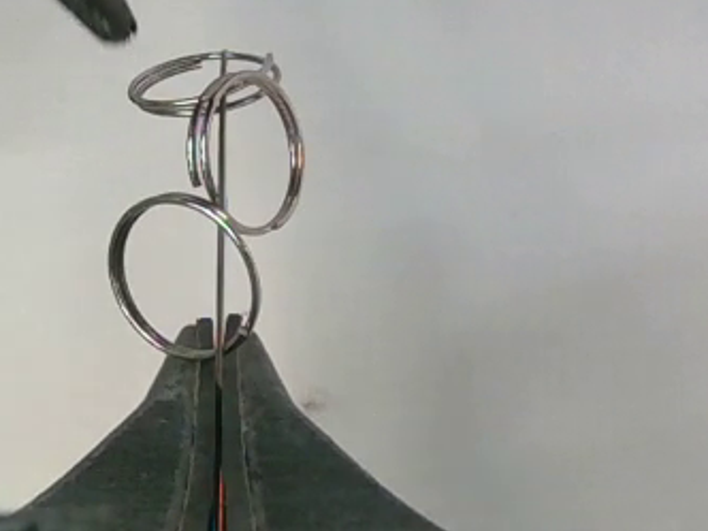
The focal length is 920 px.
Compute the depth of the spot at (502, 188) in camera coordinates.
About 46.2 centimeters.
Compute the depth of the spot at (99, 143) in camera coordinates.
About 40.5 centimeters.
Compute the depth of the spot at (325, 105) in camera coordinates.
About 45.0 centimeters.
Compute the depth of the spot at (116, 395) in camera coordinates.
About 36.7 centimeters.
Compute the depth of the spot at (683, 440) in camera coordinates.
About 43.8 centimeters.
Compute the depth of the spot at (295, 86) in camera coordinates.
About 44.9 centimeters.
